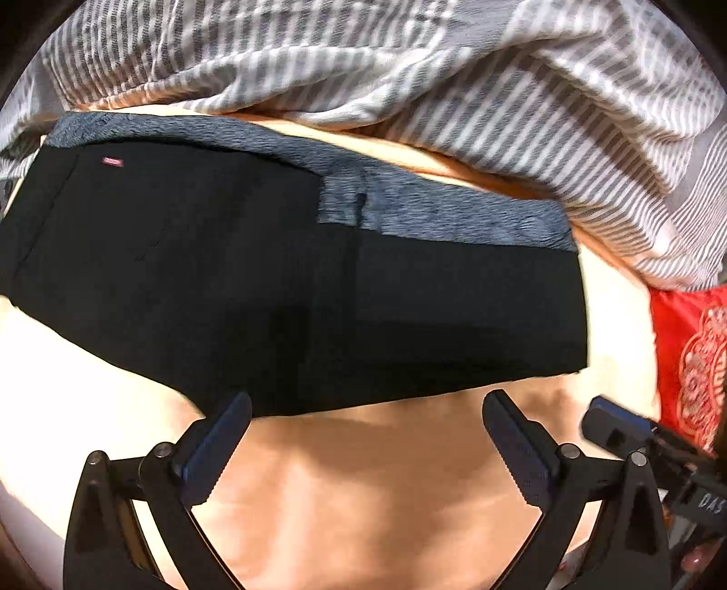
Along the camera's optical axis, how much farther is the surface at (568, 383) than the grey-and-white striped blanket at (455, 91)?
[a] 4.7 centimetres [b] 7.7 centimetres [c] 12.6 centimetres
[b] 7.7 centimetres
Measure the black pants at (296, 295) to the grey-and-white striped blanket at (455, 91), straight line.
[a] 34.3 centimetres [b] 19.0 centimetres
[b] 19.0 centimetres
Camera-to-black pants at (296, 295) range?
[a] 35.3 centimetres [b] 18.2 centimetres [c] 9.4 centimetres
[b] 18.2 centimetres
